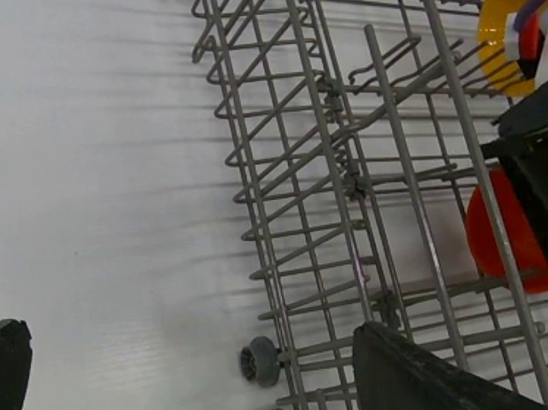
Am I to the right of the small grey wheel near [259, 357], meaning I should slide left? no
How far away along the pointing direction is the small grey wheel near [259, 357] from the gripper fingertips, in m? 0.12m
